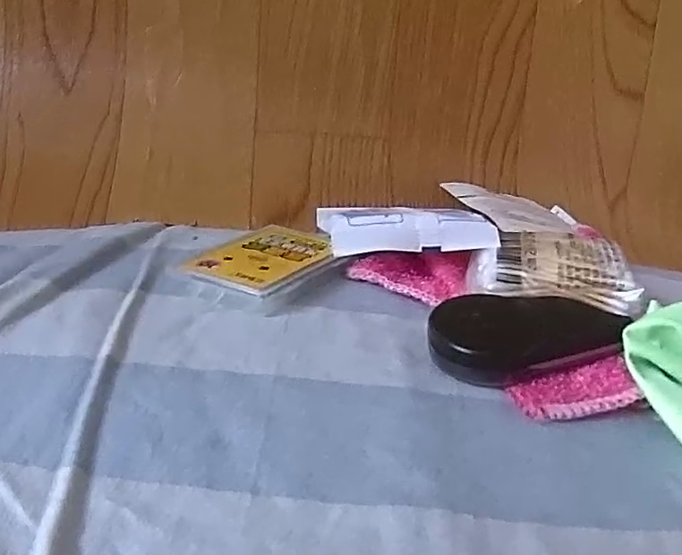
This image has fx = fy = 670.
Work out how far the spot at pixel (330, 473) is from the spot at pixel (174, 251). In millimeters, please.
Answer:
190 mm.
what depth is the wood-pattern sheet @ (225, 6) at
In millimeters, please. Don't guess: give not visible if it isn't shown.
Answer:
410 mm.
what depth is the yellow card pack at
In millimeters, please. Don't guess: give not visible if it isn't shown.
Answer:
330 mm.
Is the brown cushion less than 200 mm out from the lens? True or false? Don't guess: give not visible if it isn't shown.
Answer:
not visible
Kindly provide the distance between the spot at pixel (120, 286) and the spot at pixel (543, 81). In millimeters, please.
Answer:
312 mm.
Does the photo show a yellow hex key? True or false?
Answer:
False.
